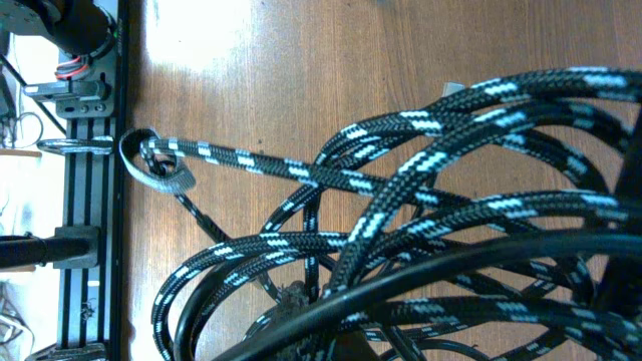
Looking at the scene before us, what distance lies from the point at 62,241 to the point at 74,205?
0.052 meters

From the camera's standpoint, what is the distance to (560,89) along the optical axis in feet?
0.247

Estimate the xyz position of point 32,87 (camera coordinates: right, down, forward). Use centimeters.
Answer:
(-32.7, -10.5, 36.9)

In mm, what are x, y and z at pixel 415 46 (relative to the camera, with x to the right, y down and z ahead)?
(120, -163, 397)

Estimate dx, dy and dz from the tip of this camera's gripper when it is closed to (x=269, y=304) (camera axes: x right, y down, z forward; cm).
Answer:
(-5.5, 10.6, 27.2)

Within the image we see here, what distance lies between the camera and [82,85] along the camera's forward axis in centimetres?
37.0

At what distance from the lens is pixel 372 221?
3.10 inches

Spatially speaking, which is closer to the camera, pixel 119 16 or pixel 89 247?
pixel 89 247

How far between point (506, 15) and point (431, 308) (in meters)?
0.445

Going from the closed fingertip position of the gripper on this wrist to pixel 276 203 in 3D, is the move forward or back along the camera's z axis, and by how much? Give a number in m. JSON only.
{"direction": "forward", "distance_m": 0.285}

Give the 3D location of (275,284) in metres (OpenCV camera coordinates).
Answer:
(-0.048, 0.117, 0.363)

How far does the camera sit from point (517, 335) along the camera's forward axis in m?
0.353

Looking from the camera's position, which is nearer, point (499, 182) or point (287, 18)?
point (499, 182)

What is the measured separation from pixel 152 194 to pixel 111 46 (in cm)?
18.2

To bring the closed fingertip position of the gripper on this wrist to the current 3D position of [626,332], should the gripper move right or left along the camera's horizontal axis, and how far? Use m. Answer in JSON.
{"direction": "right", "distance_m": 0.074}

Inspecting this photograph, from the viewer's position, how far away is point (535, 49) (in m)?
0.392

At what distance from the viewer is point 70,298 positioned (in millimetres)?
369

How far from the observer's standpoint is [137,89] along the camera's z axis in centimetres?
40.6

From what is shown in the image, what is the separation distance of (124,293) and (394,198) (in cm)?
40.7

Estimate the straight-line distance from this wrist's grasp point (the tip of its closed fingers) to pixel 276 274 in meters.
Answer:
0.291

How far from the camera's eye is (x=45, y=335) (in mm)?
377

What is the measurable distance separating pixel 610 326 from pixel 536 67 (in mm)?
404

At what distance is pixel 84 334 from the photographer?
14.31 inches
